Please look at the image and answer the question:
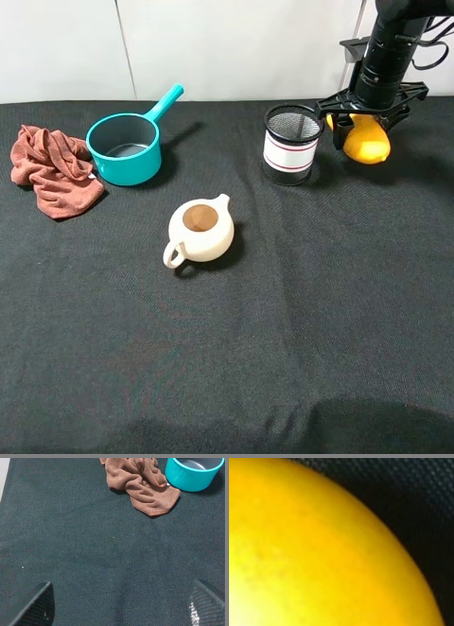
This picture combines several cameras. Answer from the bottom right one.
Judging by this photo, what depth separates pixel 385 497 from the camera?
159 mm

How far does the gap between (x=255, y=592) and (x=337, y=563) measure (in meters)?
0.01

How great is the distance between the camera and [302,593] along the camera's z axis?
0.08 metres

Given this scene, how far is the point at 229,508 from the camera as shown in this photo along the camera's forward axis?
0.08 m

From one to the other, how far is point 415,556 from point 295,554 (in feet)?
0.29

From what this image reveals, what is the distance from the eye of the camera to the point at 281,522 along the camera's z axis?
0.08 meters

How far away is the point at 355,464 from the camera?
0.16m

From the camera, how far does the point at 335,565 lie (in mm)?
83

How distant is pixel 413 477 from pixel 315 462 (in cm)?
2.9

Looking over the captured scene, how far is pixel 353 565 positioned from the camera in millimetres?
85

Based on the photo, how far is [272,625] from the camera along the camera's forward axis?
0.08m

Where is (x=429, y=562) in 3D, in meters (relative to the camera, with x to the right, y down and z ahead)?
(0.027, 0.006, 0.165)

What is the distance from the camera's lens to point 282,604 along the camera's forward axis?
7.9cm

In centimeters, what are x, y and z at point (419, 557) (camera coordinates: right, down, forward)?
(2.3, 0.5, 16.4)

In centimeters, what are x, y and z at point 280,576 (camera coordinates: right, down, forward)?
(-0.9, 0.5, 8.0)
